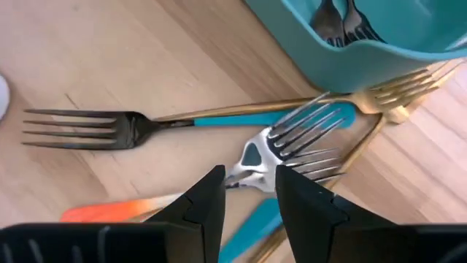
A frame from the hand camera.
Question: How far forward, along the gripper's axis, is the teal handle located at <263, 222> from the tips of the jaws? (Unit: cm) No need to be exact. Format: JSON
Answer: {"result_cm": 2}

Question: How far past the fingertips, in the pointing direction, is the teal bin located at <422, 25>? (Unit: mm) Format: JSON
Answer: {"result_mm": 101}

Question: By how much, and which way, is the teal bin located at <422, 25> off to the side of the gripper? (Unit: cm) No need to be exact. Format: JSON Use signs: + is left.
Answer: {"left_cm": -13}

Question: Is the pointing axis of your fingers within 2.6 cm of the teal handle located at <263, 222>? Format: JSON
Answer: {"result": false}

